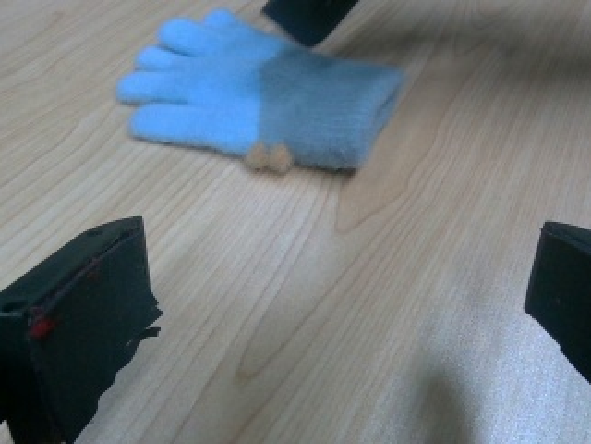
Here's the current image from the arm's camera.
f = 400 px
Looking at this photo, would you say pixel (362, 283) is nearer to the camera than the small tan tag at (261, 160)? yes
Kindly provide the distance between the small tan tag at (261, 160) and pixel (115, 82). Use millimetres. 98
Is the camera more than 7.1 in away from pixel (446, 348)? no
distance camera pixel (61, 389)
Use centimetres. 6.3
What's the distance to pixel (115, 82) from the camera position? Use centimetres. 20.2
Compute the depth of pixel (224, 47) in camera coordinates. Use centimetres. 19.1
